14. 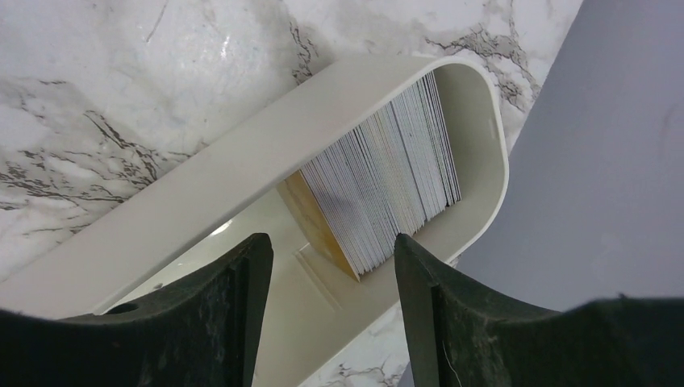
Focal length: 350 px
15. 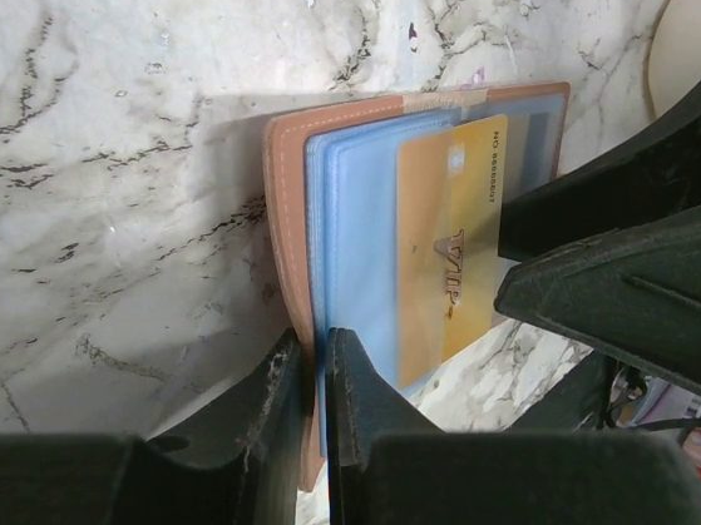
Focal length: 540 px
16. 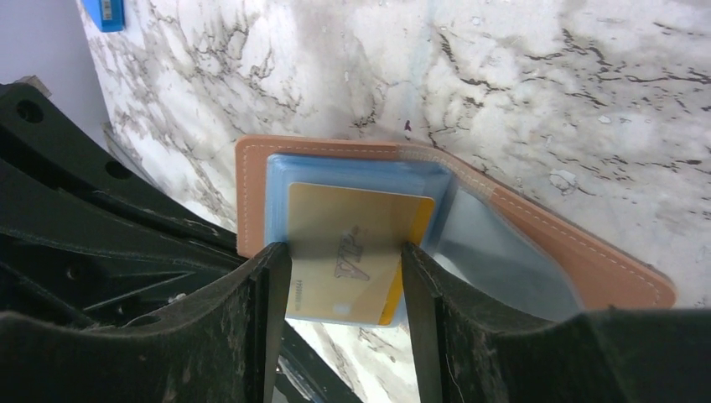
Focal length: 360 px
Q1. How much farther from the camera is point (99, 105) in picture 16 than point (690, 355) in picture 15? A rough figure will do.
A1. 39 centimetres

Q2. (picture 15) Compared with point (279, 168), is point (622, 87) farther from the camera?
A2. yep

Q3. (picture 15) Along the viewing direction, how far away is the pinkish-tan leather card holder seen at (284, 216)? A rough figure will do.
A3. about 13 centimetres

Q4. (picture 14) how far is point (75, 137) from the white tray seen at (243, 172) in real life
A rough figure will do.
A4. about 8 centimetres

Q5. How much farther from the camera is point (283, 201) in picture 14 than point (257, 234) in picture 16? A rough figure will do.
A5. 7 centimetres

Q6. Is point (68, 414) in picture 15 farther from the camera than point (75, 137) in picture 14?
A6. nope

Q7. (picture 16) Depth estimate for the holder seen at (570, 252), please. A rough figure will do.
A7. about 12 centimetres

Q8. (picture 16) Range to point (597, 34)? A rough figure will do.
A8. about 9 centimetres

